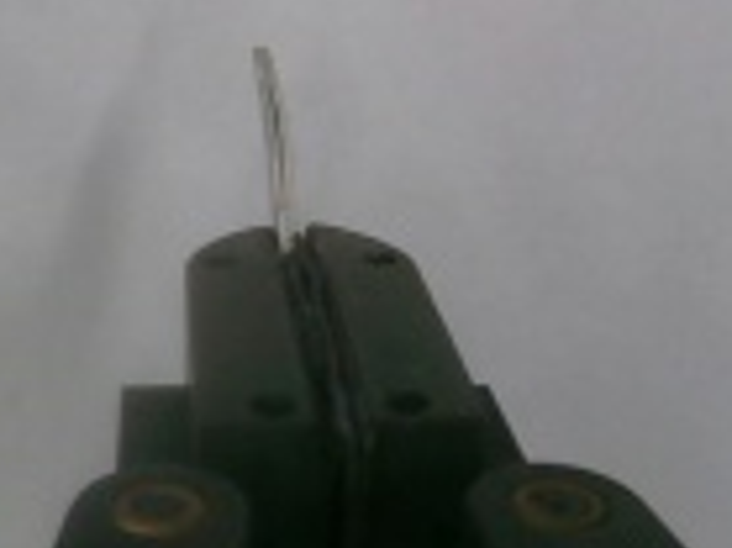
Input: Tell me how far into the scene point 292,345 sits, measured from the camera. Measure in millimetres. Number only.
Output: 90
Input: Distance to point 713,482 exceeds distance to point 287,350 by how much? Measure in millimetres. Number only.
Output: 61
Input: 100mm — is point 123,308 closer than that to the camera? True or false?
Output: false
